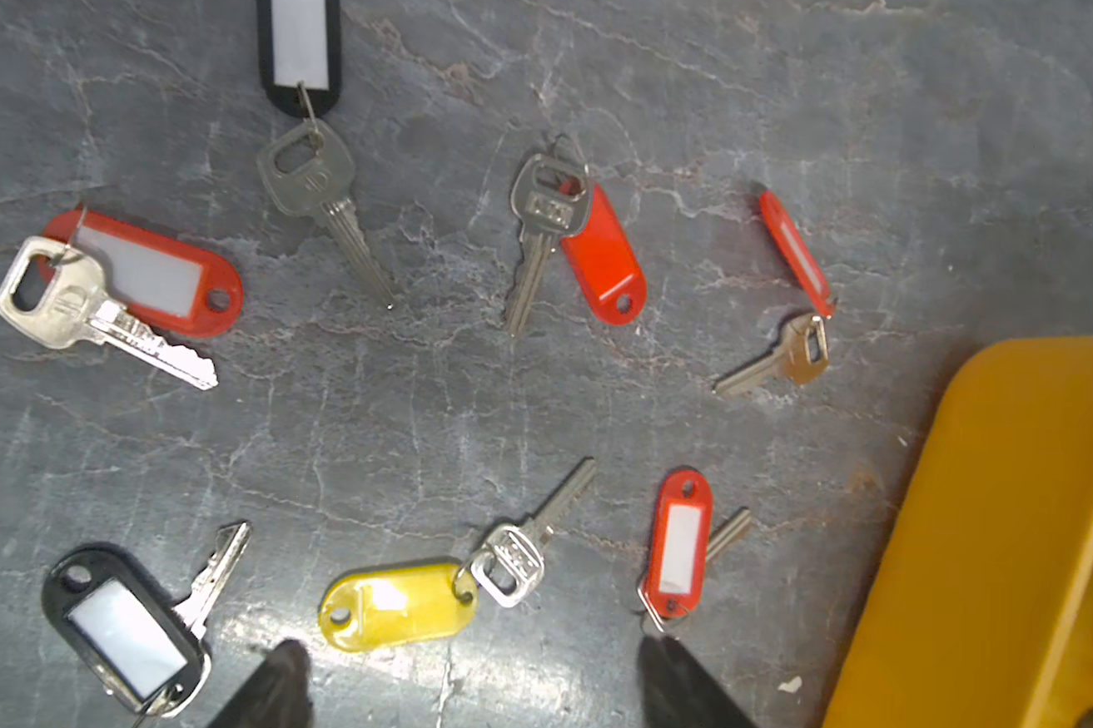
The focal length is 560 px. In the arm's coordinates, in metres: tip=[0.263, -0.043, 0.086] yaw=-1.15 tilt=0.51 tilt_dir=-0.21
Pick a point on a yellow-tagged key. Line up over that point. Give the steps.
Yellow-tagged key: pixel (415, 602)
Where the gripper would land: (392, 503)
Offset right in the image ~ 0.007 m
Offset up in the image ~ -0.029 m
Image right, in the arm's axes = (cos(yaw), sin(yaw)) = (cos(-1.15), sin(-1.15)) = (0.408, -0.913)
Image up, in the arm's axes = (-sin(yaw), cos(yaw)) = (0.913, 0.408)
Move = offset right * image right + offset up * image up = 0.007 * (0.408, -0.913) + (-0.029) * (0.913, 0.408) = (-0.024, -0.018) m
Target = tip + move = (0.263, -0.043) + (-0.024, -0.018) = (0.239, -0.061) m
Length of the move = sqrt((-0.024)**2 + (-0.018)**2) = 0.030 m
Lined up before moving (within 0.02 m)? 0.030 >= 0.02, so no
